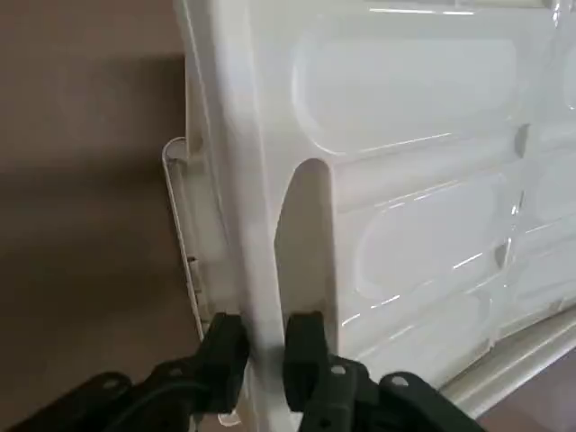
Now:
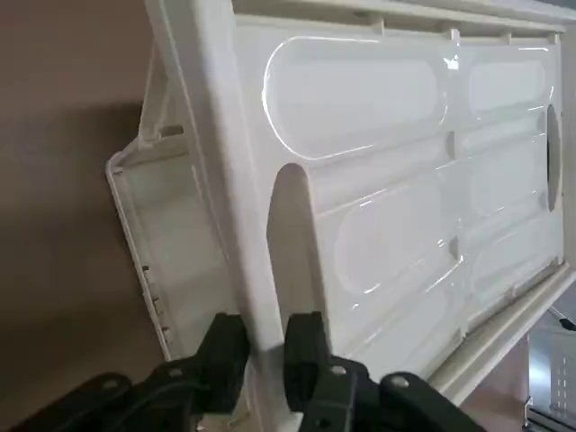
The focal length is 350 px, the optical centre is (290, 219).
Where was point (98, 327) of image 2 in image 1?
[140, 311]
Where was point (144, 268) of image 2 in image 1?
[190, 259]
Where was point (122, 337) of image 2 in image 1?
[162, 323]
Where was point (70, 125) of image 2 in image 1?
[131, 108]
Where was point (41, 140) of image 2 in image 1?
[102, 122]
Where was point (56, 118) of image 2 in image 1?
[117, 100]
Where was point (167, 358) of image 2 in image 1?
hidden
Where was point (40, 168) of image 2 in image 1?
[98, 151]
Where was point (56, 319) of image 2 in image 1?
[102, 299]
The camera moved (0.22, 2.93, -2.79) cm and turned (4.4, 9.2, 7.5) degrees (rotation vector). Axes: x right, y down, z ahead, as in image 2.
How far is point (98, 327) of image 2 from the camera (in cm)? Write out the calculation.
Match in image 1: (140, 311)
Lens distortion: small
Without the rotation = (140, 311) rotated by (-4.4, -9.2, -7.5) degrees = (80, 375)
Parallax in y = 375 − 327 = 48 px
Pixels from centre = 375 − 219 = 156 px
Depth = (focal length × move down − pixels from centre × move ahead) / parallax = (350 × 2.93 − 156 × (-2.79)) / 48 = (1025.5 − (-435.24)) / 48 = 1460.74 / 48 = 30.4 cm
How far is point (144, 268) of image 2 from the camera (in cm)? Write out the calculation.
Match in image 1: (190, 259)
Lens distortion: small
Without the rotation = (190, 259) rotated by (-4.4, -9.2, -7.5) degrees = (133, 307)
Parallax in y = 307 − 268 = 39 px
Pixels from centre = 307 − 219 = 88 px
Depth = (focal length × move down − pixels from centre × move ahead) / parallax = (350 × 2.93 − 88 × (-2.79)) / 39 = (1025.5 − (-245.52)) / 39 = 1271.02 / 39 = 32.6 cm
